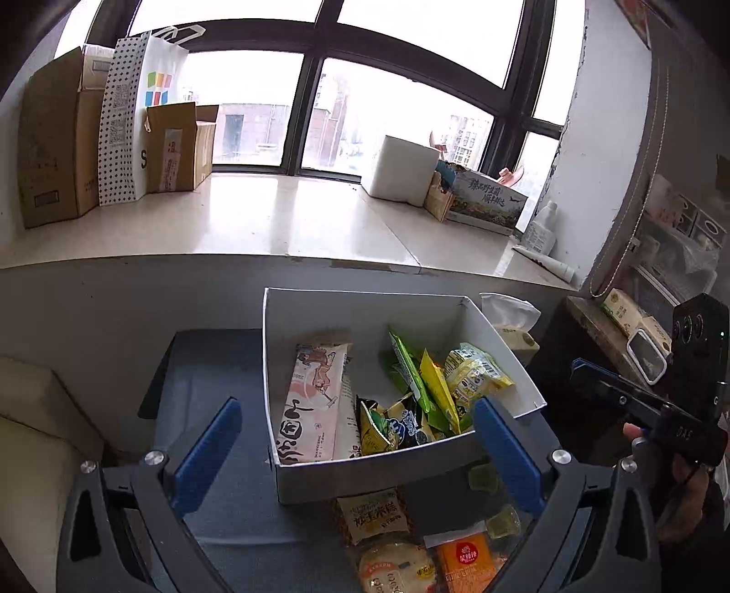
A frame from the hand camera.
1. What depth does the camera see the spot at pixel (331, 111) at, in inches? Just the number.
27.2
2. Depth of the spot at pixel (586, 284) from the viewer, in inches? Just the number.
23.3
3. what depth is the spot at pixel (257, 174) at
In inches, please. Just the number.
27.8
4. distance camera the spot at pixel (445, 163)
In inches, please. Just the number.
26.1
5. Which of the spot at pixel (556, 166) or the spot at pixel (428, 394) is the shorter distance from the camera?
spot at pixel (428, 394)
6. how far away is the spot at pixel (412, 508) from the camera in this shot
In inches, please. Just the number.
10.0
